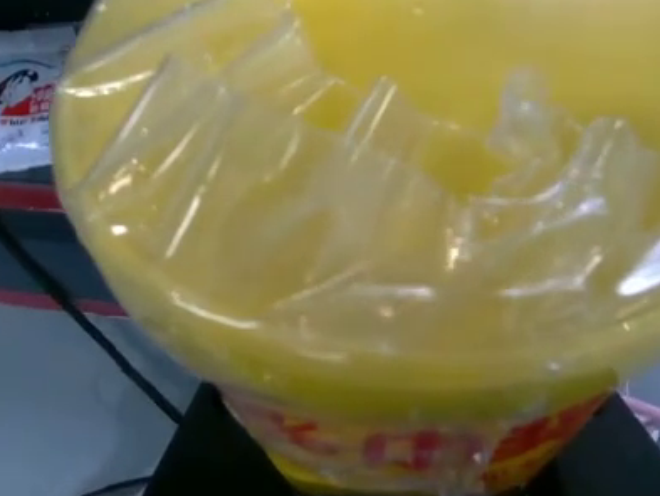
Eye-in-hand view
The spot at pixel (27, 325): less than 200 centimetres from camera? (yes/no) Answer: Yes
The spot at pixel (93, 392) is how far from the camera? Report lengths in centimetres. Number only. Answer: 116.6
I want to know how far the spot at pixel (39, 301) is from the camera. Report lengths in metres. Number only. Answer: 1.208
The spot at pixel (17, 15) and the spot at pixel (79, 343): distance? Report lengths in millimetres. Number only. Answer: 650
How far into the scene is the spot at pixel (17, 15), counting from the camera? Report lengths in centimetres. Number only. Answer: 91.9
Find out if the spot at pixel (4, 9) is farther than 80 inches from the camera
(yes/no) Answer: No
